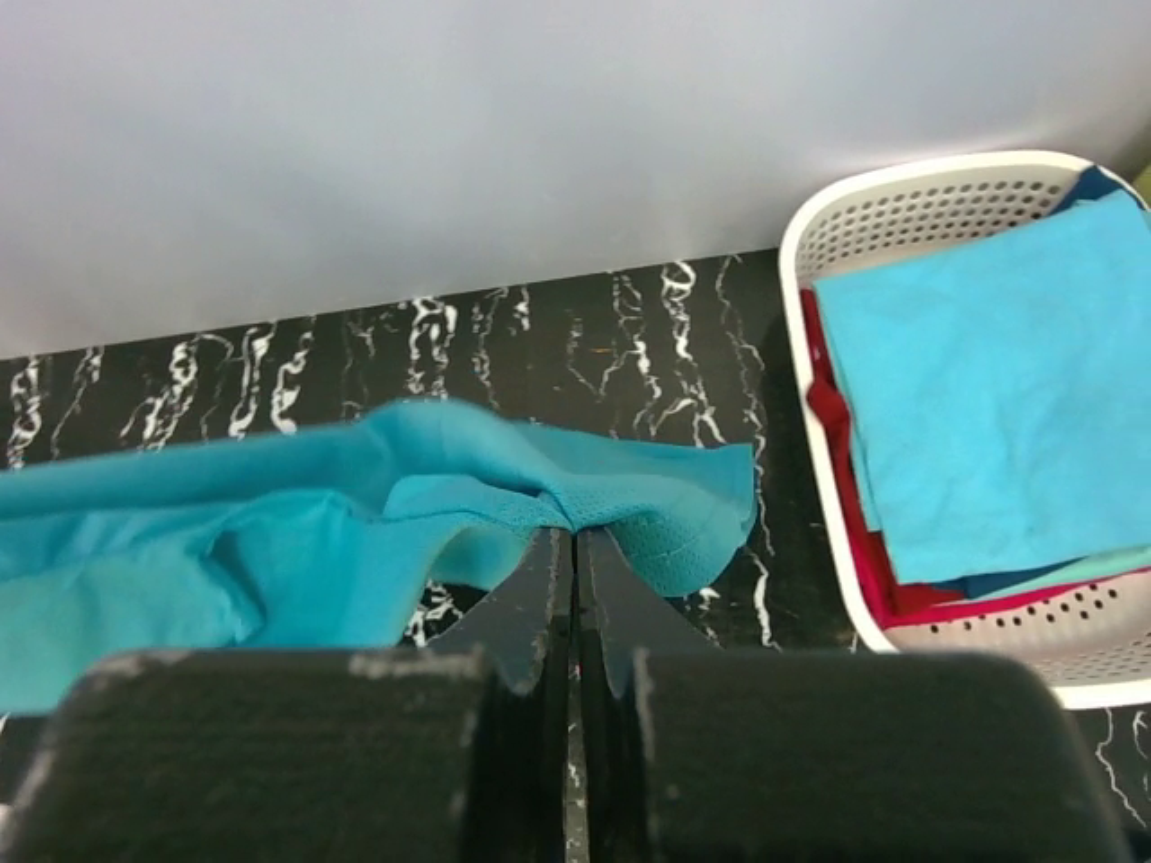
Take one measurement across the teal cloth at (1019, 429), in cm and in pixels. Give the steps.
True size ≈ 20.6 cm
Endpoints: (978, 242), (1049, 563)
Size in pixels = √((1049 − 978)² + (563 − 242)²) = 329 px
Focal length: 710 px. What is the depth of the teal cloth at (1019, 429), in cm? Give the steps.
Depth = focal length × true size / size in pixels = 710 × 20.6 / 329 = 44.5 cm
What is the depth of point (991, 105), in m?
0.44
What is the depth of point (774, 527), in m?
0.51
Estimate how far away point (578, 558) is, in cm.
11.8
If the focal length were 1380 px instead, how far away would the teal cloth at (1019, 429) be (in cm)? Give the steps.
Depth = focal length × true size / size in pixels = 1380 × 20.6 / 329 = 86.4 cm
